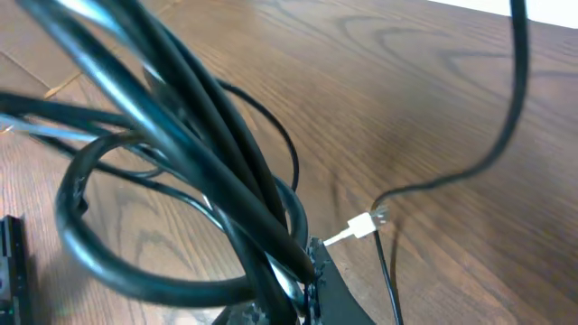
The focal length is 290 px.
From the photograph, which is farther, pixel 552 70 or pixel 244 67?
pixel 244 67

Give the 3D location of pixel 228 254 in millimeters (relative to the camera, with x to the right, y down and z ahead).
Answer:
(-67, 108, 340)

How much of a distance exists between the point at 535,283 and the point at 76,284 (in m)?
0.511

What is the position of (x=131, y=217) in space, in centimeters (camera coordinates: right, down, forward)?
(-22.4, 8.1, 42.1)

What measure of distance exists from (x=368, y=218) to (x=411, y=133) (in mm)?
120

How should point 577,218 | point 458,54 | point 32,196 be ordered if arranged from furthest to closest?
point 32,196 → point 458,54 → point 577,218

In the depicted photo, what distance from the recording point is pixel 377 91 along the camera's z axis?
1.314 feet

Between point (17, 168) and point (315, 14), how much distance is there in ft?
2.221

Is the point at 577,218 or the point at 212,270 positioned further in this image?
the point at 212,270

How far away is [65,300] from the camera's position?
0.380 meters

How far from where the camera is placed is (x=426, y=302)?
0.254 meters

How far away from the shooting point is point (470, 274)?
254mm

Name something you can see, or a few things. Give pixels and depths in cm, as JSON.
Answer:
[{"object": "white plug", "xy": [362, 225], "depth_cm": 30.7}]

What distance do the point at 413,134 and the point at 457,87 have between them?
8.8 cm

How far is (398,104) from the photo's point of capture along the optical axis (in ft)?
1.240

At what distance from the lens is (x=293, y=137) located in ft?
1.326

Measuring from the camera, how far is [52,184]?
0.528m

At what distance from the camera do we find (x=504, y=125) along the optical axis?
1.039 feet
